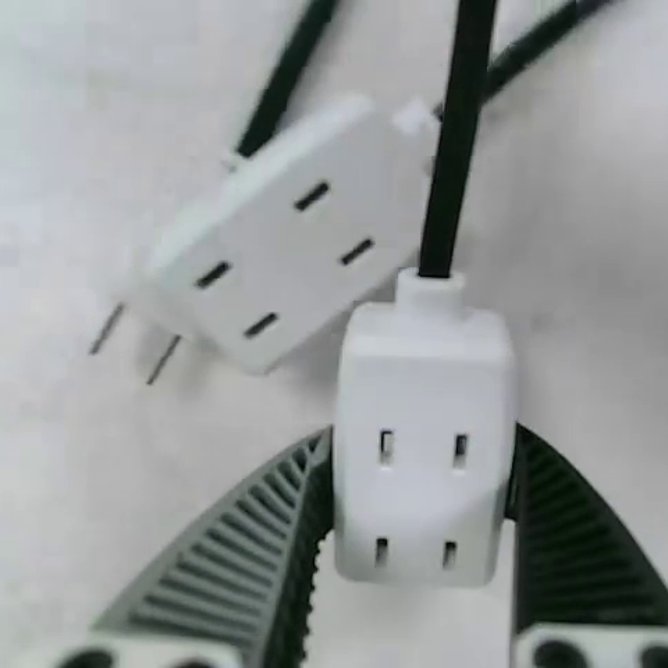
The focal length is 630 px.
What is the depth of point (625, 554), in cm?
8.9
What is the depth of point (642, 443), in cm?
14.4
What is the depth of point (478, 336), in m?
0.10
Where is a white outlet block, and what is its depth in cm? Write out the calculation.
Pixel: (425, 461)
Endpoints: (417, 583), (431, 278)
Size in the image = √((431 − 417)² + (583 − 278)²) = 305 px
Real size ≈ 5.4 cm
Distance = focal length × real size ÷ size in the image = 630 × 5.4 ÷ 305 = 11.2 cm
